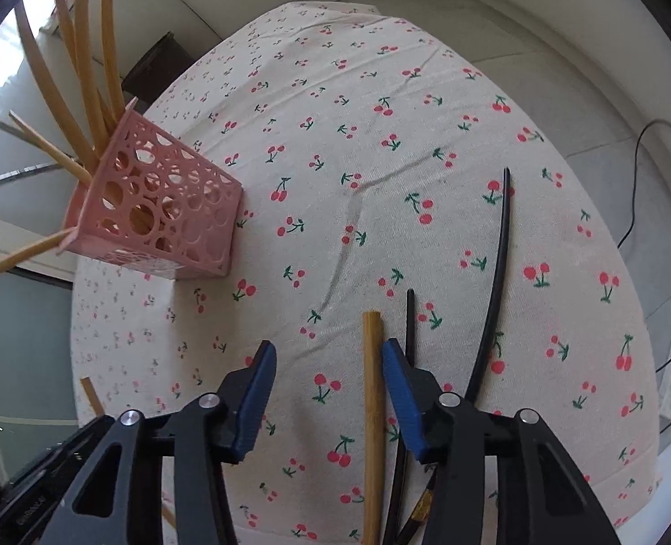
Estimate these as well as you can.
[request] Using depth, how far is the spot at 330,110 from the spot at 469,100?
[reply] 9.4 centimetres
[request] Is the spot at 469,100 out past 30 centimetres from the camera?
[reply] no
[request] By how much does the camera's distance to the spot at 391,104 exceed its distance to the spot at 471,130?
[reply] 2.4 centimetres
